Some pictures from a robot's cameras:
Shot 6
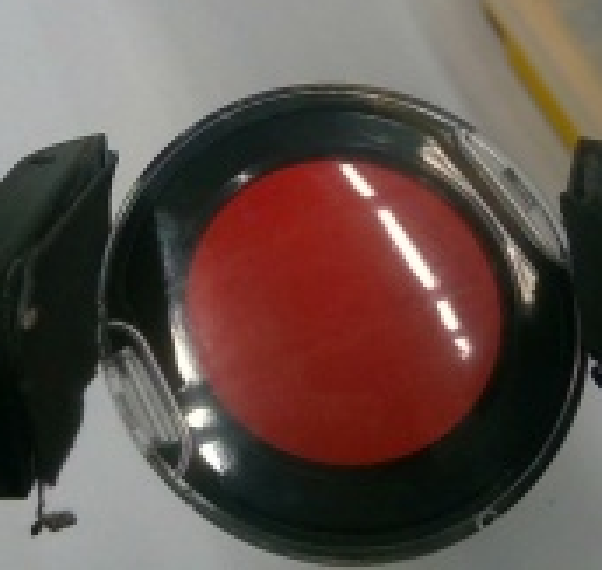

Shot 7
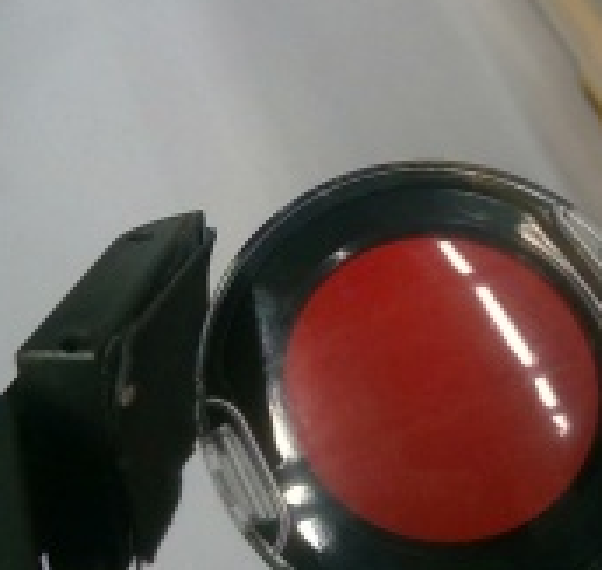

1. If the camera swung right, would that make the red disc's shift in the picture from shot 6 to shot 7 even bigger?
No.
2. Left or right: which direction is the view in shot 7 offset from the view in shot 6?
Left.
